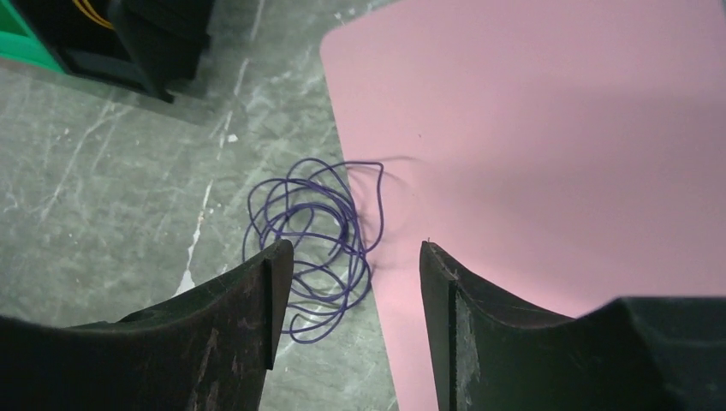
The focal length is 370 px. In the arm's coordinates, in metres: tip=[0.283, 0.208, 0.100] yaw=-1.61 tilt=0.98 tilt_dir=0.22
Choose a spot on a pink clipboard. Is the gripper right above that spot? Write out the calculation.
Pink clipboard: pixel (535, 109)
Going straight down, the gripper lands at: (413, 241)
Offset right in the image ~ 0.073 m
Offset up in the image ~ 0.078 m
Image right, in the arm's axes = (cos(yaw), sin(yaw)) = (cos(-1.61), sin(-1.61)) = (-0.039, -0.999)
Image up, in the arm's axes = (-sin(yaw), cos(yaw)) = (0.999, -0.039)
Move = offset right * image right + offset up * image up = 0.073 * (-0.039, -0.999) + 0.078 * (0.999, -0.039) = (0.075, -0.076) m
Goal = tip + move = (0.283, 0.208) + (0.075, -0.076) = (0.358, 0.132) m
Distance to move = sqrt(0.075**2 + (-0.076)**2) = 0.107 m
Lined up (within 0.02 m)? 0.107 >= 0.02, so no
